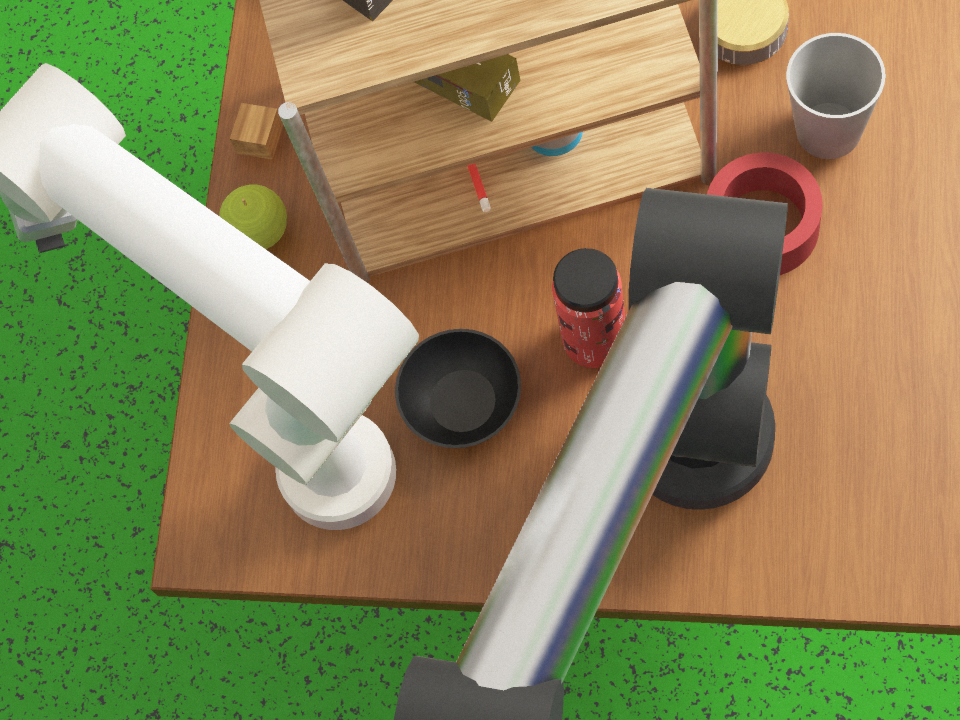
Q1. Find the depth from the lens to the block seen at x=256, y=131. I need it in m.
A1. 1.79

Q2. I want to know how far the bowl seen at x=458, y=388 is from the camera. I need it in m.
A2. 1.69

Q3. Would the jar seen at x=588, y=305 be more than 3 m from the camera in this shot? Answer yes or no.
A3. No

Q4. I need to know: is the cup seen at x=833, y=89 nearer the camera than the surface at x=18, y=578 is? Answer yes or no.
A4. Yes

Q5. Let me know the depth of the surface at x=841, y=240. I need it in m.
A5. 1.71

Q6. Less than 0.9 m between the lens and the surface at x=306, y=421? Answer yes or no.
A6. No

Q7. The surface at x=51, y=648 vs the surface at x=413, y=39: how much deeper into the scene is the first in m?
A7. 0.85

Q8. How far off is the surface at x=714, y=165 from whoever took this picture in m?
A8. 1.71

